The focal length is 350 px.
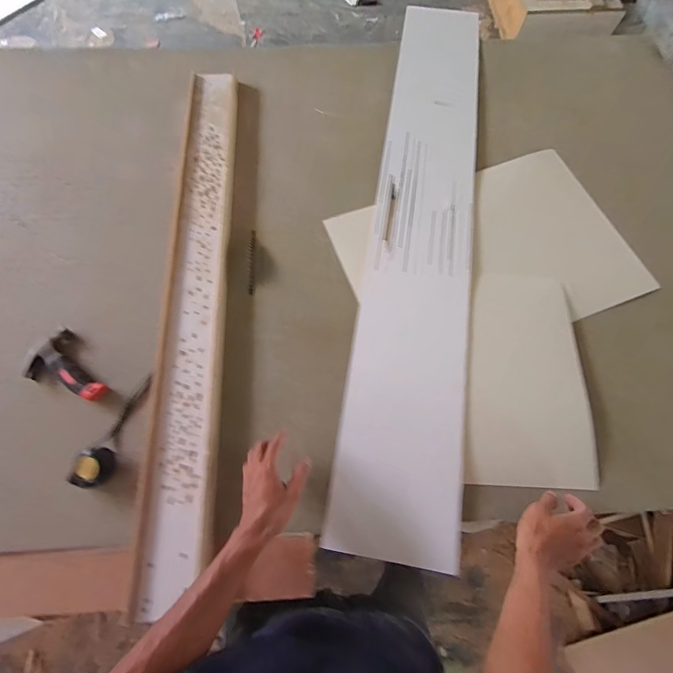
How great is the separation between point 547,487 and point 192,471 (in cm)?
58.8

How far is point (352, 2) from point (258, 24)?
576mm

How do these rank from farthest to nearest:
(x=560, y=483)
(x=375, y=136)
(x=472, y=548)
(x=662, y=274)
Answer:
(x=472, y=548)
(x=375, y=136)
(x=662, y=274)
(x=560, y=483)

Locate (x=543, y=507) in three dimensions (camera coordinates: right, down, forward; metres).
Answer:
(0.307, 0.254, 0.527)

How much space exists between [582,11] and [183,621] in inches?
110.80

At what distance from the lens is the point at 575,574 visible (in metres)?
1.16

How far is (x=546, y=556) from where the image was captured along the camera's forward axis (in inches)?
19.19

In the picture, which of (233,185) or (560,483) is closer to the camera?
(560,483)

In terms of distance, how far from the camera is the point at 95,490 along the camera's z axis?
58.7 centimetres

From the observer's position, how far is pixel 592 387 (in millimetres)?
664

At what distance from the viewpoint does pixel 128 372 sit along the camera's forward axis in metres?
0.69

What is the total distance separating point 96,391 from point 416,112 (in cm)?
93.6

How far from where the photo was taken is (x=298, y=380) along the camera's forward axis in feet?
2.21

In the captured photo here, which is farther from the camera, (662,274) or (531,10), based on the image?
(531,10)

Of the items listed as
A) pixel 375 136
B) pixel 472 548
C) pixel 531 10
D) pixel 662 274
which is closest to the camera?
pixel 662 274

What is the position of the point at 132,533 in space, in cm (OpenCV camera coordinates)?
(-31.9, 30.8, 55.5)

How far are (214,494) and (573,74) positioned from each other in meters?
1.42

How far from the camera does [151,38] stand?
195.9 cm

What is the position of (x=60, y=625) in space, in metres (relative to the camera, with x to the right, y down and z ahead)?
(-0.865, 0.907, 1.114)

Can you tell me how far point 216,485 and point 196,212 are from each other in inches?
21.81

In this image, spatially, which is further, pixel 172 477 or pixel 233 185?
pixel 233 185

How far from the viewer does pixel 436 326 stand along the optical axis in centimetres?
69.4

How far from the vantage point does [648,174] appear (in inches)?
31.04
